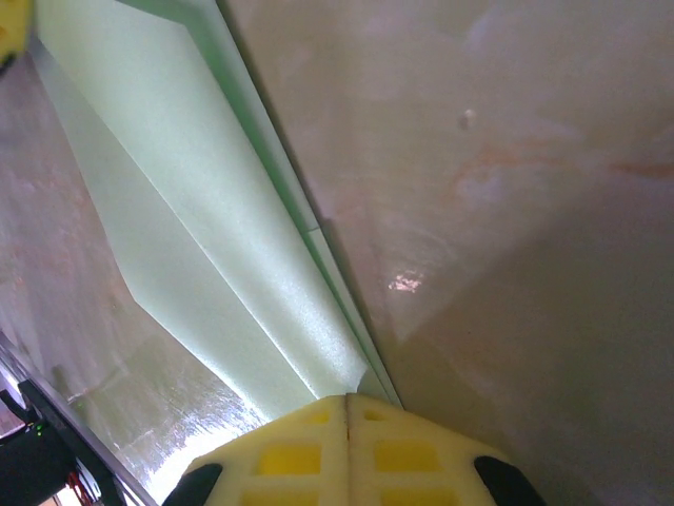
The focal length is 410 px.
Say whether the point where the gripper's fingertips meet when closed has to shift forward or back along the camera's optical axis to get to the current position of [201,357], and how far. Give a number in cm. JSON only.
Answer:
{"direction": "forward", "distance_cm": 4.4}

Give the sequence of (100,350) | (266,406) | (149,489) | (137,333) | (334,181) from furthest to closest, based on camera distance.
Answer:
(149,489) > (100,350) > (137,333) > (266,406) > (334,181)

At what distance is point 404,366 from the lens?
0.08m

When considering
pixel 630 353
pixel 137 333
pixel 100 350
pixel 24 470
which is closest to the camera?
pixel 630 353

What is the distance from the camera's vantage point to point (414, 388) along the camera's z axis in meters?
0.08

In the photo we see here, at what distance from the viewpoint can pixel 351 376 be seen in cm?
8.9

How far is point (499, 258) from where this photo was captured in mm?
61

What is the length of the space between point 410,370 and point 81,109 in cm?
12.9

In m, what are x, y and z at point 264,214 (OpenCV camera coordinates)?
(-0.016, -0.008, 0.088)

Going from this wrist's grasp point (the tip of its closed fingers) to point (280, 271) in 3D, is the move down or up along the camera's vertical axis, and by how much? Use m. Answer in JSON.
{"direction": "up", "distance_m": 0.033}

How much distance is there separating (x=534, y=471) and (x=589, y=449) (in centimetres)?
1.2

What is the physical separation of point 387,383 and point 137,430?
19.6cm

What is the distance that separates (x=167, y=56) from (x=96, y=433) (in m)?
0.31

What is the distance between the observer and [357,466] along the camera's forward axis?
0.06m

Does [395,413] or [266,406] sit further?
[266,406]

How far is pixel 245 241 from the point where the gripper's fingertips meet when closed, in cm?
4.6

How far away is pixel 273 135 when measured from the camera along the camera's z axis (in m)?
0.08

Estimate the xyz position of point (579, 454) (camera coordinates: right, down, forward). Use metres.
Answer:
(0.037, 0.031, 0.063)

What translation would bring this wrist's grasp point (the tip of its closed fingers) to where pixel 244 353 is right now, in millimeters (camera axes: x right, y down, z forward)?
(-29, -8, 24)

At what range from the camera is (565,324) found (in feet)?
0.19

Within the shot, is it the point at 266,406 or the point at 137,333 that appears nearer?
the point at 266,406

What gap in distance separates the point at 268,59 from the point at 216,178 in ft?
0.10

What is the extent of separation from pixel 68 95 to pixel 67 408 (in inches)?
12.16

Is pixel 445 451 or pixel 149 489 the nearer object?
pixel 445 451

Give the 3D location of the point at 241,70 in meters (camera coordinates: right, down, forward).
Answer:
(-0.019, -0.036, 0.080)

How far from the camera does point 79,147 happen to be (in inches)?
5.61

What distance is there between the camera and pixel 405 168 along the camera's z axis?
65mm
